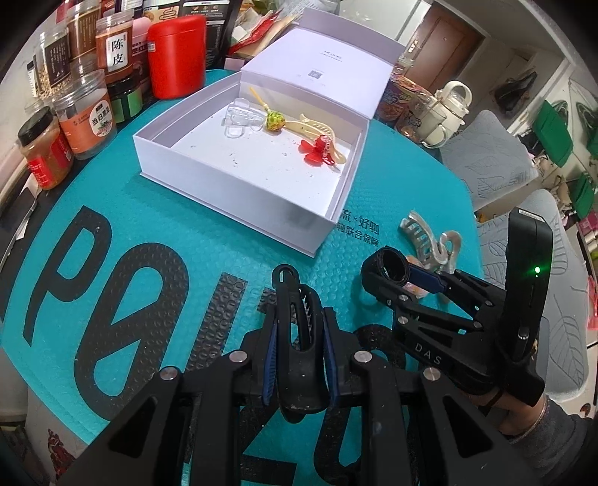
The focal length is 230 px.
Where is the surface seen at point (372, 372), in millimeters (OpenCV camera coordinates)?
(26, 41, 69)

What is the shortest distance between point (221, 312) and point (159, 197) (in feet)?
0.46

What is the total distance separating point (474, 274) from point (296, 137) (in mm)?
352

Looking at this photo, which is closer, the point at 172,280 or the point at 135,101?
the point at 172,280

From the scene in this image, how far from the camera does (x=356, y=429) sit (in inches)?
6.32

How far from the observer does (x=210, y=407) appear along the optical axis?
0.176 feet

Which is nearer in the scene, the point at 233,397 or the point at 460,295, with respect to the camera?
the point at 233,397

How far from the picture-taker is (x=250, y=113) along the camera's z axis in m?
0.30

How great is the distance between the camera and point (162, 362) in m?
0.15

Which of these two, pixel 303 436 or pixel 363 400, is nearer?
pixel 363 400

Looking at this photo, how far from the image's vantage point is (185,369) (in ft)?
0.49

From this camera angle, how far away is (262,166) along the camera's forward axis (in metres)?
0.26

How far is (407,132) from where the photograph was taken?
410 millimetres

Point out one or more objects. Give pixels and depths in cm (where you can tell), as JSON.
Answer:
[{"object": "open white box", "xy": [232, 176], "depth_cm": 17.2}, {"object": "clear clip", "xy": [239, 118]}, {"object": "red flower clip", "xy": [316, 151], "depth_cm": 28.8}, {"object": "teal bubble mat", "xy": [150, 209], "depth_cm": 19.8}, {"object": "grey cushioned chair", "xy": [493, 157]}, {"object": "red canister", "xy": [176, 56]}]

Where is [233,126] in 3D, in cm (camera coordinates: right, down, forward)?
(-9.0, -17.8, 27.9)

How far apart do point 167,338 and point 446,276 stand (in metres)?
0.25

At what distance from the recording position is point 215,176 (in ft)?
0.58

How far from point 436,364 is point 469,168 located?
30.49 inches
